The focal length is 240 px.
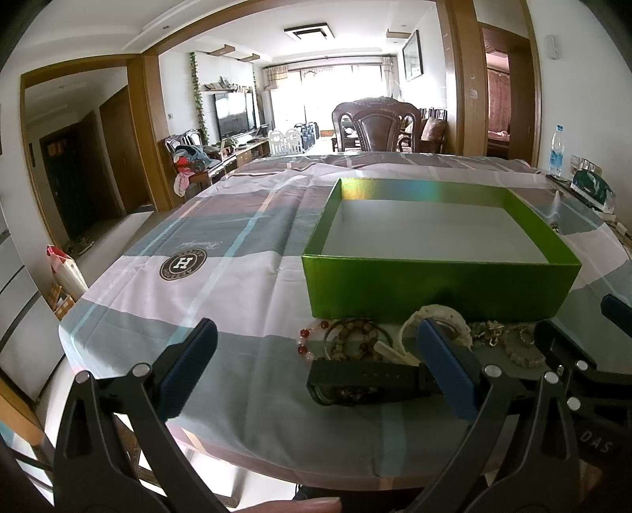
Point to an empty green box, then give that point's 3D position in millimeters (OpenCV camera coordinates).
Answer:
[435, 288], at (95, 30, 177)

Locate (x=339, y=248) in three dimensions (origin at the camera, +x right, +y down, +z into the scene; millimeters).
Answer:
(30, -3, 317)

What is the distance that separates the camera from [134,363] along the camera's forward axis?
0.587ft

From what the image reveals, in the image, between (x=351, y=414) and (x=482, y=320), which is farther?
(x=482, y=320)

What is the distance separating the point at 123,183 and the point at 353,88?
5.133 m

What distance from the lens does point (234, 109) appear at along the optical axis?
407.5 centimetres

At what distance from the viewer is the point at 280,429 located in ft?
0.447

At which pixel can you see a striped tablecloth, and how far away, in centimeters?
(205,311), 24.4 centimeters

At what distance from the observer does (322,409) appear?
149mm

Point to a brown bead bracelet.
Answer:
(357, 338)

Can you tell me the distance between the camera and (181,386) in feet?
0.219

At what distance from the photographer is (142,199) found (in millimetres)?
2906

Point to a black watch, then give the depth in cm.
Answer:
[367,382], 13.0 cm

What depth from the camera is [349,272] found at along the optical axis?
18.8cm

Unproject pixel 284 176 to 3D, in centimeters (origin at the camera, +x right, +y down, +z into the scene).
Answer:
(-8.6, -19.9, 63.5)

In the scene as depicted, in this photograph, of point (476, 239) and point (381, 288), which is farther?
point (476, 239)

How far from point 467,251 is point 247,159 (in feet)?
14.092

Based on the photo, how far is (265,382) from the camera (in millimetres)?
172

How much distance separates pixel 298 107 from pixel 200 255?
5886 mm

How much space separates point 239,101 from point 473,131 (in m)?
4.371

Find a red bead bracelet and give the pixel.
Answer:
(303, 341)

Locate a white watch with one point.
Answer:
(439,317)

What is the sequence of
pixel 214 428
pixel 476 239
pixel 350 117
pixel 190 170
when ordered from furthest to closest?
pixel 190 170, pixel 350 117, pixel 476 239, pixel 214 428
